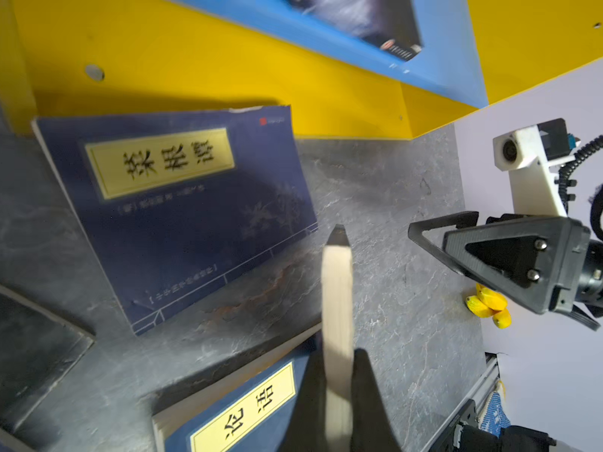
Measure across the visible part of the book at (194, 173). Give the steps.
Physical span ≈ 18.3 cm
Endpoints: (83, 229), (291, 125)
Span in pixels = √((291 - 83)² + (229 - 125)²) = 233 px
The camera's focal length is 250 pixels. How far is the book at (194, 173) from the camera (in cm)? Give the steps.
Depth = focal length × physical span / span in pixels = 250 × 18.3 / 233 = 19.6 cm
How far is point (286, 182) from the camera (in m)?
0.267
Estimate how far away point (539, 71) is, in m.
0.358
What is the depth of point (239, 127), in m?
0.222
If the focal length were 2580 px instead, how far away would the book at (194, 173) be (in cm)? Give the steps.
Depth = focal length × physical span / span in pixels = 2580 × 18.3 / 233 = 202.6 cm
